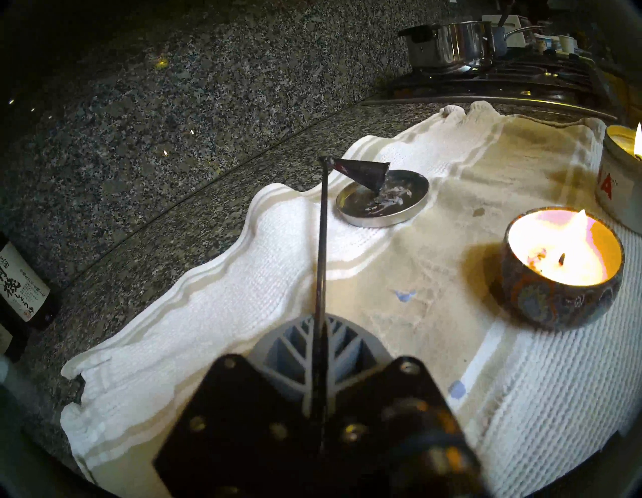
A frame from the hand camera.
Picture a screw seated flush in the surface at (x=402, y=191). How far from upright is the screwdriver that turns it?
2°

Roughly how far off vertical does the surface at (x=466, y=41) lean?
8°

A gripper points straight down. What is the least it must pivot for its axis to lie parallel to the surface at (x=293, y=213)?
68°

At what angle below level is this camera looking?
38°

